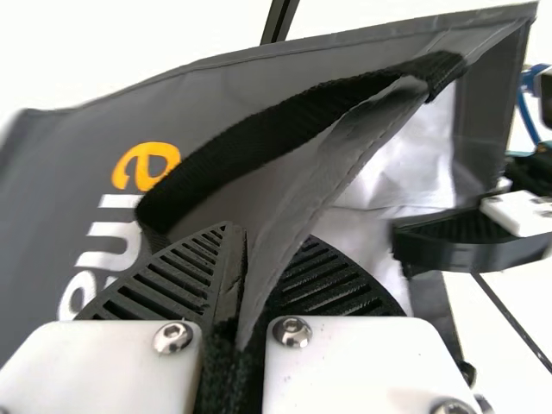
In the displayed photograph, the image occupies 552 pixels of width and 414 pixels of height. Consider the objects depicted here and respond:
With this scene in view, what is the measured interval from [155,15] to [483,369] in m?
0.58

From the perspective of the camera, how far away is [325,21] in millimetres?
456

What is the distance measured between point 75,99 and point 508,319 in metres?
0.64

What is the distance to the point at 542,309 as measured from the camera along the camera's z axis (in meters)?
0.52

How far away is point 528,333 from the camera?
0.50 metres

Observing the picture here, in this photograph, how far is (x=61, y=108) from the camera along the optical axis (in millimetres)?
345

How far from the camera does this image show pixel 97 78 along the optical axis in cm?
34.5

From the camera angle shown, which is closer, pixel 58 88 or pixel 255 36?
pixel 58 88

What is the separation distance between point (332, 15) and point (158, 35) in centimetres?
24.2

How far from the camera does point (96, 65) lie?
1.094ft

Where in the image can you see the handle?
[318,113]

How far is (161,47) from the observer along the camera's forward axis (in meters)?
0.35

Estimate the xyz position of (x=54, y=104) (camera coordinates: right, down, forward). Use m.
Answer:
(-0.226, -0.099, 0.340)

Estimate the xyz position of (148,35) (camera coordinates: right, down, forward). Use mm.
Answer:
(-128, -167, 335)

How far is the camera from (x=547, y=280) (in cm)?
55.0
